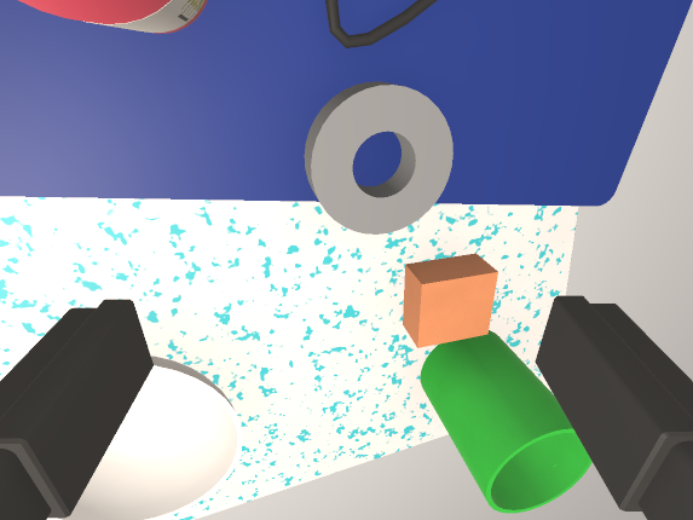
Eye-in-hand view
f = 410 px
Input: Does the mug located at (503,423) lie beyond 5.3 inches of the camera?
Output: yes
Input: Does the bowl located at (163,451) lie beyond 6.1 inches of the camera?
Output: yes
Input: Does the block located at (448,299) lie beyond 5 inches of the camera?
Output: yes
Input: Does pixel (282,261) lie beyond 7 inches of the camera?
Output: yes
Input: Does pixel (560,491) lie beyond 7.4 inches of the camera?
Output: yes
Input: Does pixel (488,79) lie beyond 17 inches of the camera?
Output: no
